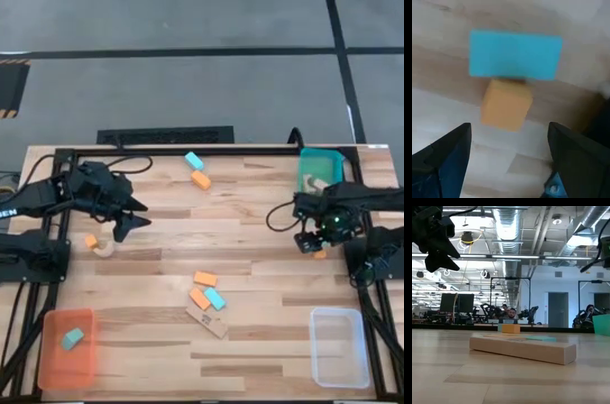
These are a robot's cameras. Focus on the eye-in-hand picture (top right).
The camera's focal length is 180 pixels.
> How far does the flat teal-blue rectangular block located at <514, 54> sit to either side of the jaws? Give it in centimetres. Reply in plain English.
0.4cm right, more or less.
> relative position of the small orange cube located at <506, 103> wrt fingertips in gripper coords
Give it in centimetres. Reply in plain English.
0.2cm left, 1.0cm up and 1.9cm forward from the fingertips.
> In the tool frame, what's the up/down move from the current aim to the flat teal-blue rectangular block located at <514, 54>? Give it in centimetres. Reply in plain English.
4.2cm up.
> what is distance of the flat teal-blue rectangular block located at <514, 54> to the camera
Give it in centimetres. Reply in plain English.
That's 12.2cm.
